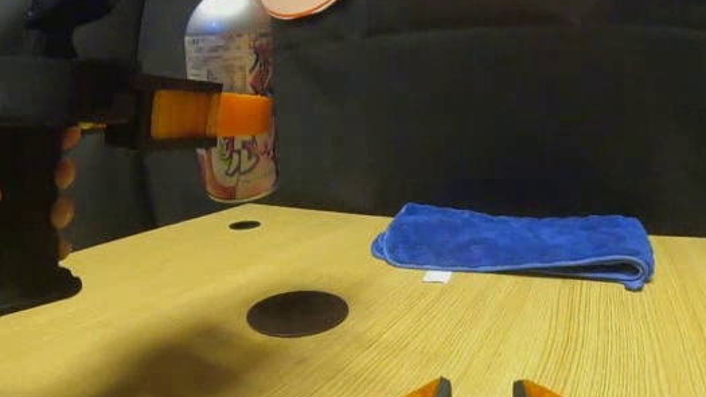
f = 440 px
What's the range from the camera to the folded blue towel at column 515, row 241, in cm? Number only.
47.2
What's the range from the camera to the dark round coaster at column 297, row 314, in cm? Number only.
40.2
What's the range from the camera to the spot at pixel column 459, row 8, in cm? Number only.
51.0
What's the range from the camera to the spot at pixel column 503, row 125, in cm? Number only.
53.1
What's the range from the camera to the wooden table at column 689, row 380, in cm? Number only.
20.0
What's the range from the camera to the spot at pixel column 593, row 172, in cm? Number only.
48.1
